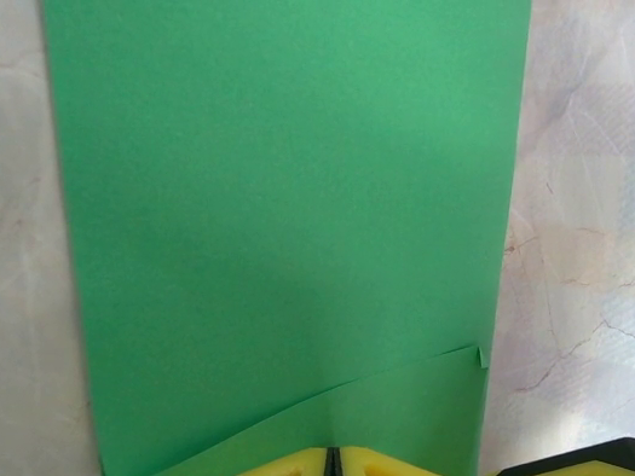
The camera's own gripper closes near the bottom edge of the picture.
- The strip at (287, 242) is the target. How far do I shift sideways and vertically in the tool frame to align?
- It's 7 mm to the left and 45 mm up.
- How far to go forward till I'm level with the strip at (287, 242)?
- 6 mm from the fingertips.
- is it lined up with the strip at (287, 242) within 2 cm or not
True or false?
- false
